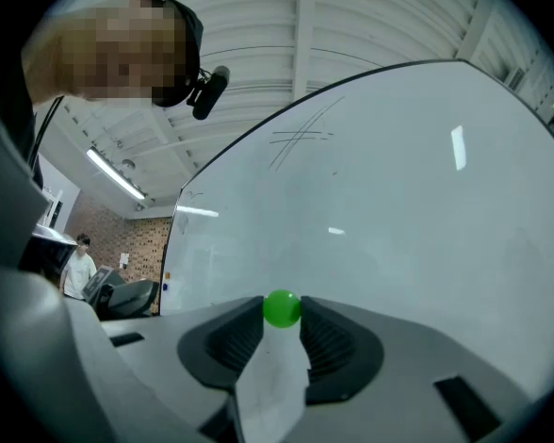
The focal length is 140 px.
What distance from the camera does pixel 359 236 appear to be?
144mm

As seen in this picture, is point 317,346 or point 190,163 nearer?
point 317,346

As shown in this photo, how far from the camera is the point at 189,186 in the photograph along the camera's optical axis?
57.9 cm

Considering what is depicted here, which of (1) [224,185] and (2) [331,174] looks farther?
(1) [224,185]

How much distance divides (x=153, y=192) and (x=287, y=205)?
11.781 feet

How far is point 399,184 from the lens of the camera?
132 mm

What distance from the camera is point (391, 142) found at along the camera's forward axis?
0.494 feet

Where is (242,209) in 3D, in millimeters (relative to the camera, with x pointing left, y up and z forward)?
(70, 24, 285)

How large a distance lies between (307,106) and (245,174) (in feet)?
0.760

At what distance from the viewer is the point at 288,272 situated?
179 millimetres

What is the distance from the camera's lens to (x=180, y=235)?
45.7 cm

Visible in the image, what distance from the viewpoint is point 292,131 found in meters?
0.285

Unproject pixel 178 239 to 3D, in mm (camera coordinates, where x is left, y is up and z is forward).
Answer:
(354, -65, 457)

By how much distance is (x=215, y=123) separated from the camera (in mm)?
1459

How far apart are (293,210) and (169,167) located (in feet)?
8.842

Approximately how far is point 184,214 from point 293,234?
490mm

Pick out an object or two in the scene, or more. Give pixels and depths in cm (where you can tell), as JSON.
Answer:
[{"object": "small round green magnet", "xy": [283, 309], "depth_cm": 9.9}, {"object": "person", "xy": [78, 268]}, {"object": "white slip like paper", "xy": [270, 390]}]
